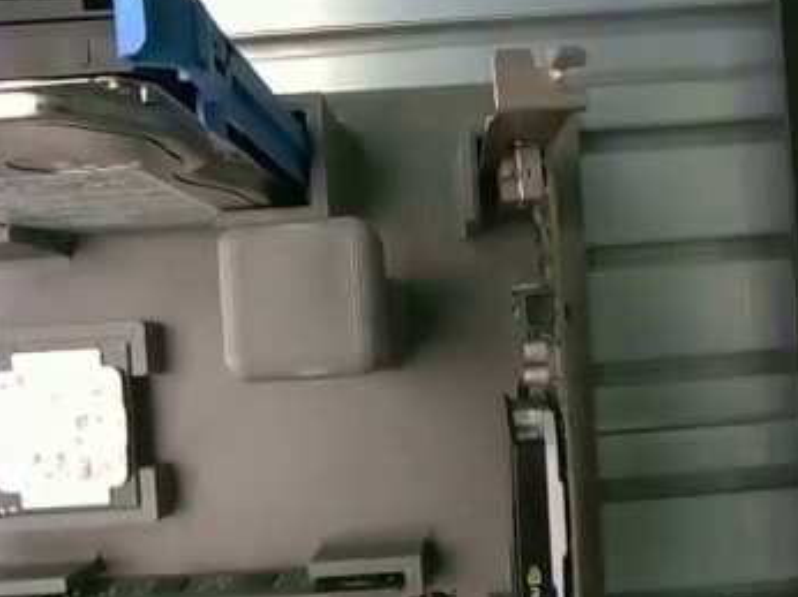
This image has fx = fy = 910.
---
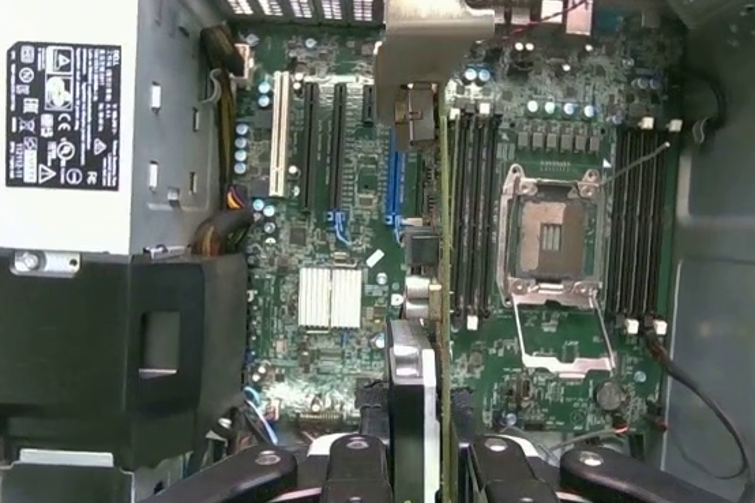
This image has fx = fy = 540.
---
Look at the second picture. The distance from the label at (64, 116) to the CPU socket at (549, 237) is 0.307 metres.
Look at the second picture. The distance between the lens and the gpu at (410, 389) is 0.130 metres.
